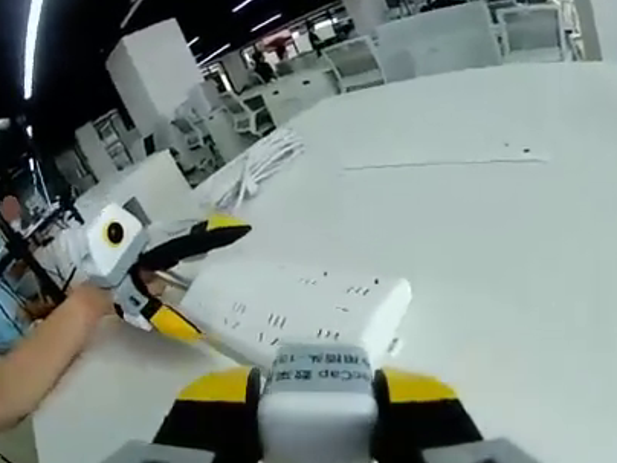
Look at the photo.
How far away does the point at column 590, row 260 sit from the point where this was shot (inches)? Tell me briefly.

Somewhere near 6.8 in.

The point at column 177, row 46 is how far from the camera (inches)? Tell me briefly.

About 164.0 in.

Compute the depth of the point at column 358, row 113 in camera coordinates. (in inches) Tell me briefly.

Looks like 28.5 in.

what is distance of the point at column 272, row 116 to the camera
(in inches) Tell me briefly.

Close to 120.1 in.

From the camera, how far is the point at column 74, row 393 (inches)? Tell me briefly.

The depth is 11.2 in.

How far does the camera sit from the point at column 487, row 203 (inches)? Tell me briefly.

Maybe 10.9 in.

